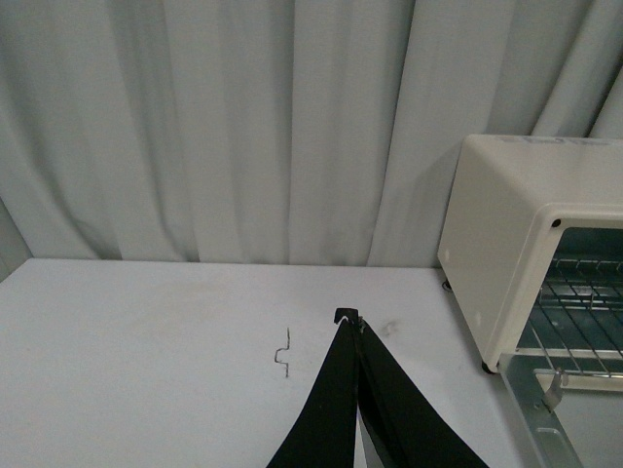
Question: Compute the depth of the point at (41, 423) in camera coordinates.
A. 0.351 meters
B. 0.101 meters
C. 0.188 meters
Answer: A. 0.351 meters

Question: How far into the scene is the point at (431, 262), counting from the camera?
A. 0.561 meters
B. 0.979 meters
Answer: A. 0.561 meters

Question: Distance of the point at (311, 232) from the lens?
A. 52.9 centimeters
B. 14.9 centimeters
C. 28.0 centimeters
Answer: A. 52.9 centimeters

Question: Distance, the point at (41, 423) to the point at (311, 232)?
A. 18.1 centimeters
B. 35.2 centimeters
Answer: B. 35.2 centimeters

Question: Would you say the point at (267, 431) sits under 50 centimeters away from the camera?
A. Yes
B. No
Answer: A. Yes

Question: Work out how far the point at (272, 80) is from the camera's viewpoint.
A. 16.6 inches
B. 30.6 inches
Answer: A. 16.6 inches

